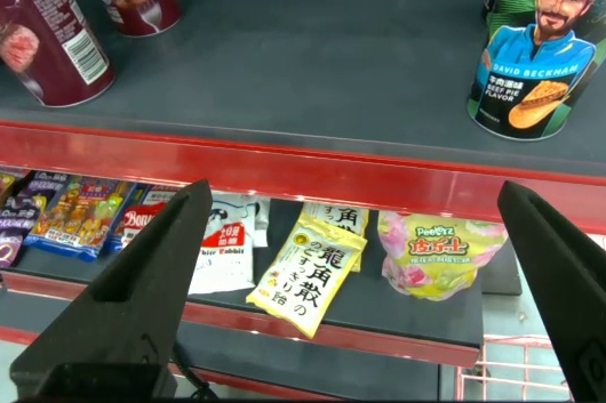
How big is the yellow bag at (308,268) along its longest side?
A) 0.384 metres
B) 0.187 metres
B) 0.187 metres
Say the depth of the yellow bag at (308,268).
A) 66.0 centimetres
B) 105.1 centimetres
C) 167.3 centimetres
A) 66.0 centimetres
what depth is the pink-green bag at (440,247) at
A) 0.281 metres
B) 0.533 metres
B) 0.533 metres
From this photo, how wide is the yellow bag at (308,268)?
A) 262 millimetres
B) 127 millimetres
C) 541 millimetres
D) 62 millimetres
B) 127 millimetres
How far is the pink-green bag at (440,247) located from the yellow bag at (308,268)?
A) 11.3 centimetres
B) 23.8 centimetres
B) 23.8 centimetres
